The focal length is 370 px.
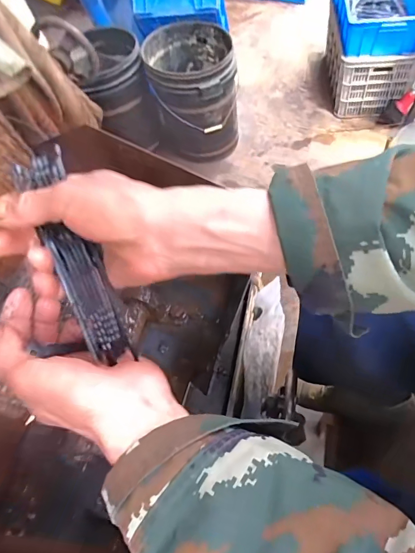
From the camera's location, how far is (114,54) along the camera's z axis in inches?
70.93

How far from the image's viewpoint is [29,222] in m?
0.273

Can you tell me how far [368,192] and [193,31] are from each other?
1.746 metres

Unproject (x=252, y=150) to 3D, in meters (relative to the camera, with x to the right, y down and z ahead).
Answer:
(0.244, -0.606, 1.812)

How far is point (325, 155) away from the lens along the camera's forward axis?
1775mm

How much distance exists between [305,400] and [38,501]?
466mm

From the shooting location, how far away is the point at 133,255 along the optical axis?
250 mm

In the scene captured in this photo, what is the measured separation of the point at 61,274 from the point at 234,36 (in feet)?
8.336

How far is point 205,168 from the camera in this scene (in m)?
1.870

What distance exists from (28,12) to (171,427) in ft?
6.708

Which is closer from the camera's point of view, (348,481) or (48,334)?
(348,481)

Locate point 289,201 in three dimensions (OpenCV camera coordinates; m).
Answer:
(0.058, -0.049, 0.242)

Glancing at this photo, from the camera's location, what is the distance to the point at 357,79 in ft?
5.449

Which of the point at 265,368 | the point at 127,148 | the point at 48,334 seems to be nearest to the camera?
the point at 48,334

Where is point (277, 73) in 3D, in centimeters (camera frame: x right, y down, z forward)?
(41.2, -109.3, 203.0)

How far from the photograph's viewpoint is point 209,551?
0.622 ft

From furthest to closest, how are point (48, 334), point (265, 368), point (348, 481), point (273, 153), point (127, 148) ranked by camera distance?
point (273, 153) > point (265, 368) > point (127, 148) > point (48, 334) > point (348, 481)

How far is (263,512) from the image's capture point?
0.642 ft

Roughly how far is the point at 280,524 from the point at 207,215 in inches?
7.41

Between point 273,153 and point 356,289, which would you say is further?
point 273,153

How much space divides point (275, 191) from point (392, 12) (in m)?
2.135

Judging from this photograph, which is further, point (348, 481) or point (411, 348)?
point (411, 348)

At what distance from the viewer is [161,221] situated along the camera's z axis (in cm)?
24.4
